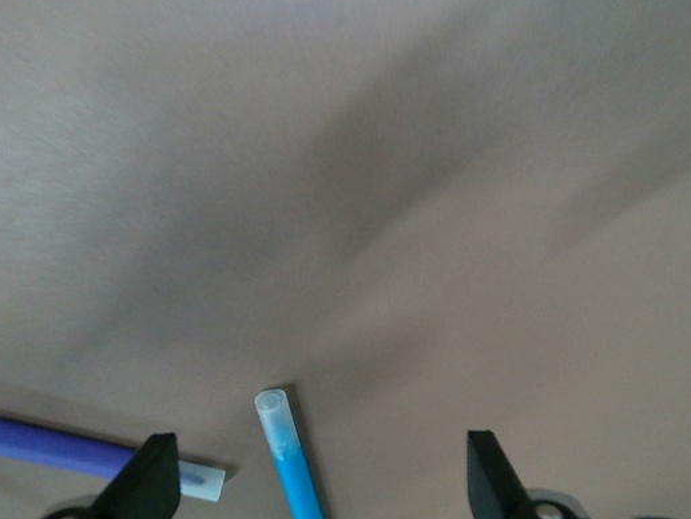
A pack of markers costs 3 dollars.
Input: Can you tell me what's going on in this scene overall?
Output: A camera looks at a plain greyish-beige surface with soft shadows across it. Two pens or markers with pale translucent caps lie near the bottom, and two black gripper fingers reach in from the lower edge. Most of the surface is empty.
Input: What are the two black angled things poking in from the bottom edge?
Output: They look like the fingers of the gripper that the camera is mounted on.
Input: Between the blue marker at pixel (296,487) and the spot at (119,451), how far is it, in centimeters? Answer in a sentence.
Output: The spot at (119,451) and the blue marker at pixel (296,487) sit about 9.4cm from each other.
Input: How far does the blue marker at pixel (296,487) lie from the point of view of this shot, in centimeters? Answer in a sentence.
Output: The blue marker at pixel (296,487) is at a depth of 27.4cm.
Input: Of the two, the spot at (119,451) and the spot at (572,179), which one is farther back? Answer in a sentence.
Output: Measured from the camera, the farther of the spot at (119,451) and the spot at (572,179) is the spot at (119,451).
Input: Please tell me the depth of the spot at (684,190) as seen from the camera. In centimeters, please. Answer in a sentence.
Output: From the viewpoint of this photo, the spot at (684,190) is 20.8cm away.
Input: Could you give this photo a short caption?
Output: Two capped pens lie on a plain surface near the dark fingers of a gripper.
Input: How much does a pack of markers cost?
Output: A pack of markers costs 3 dollars.
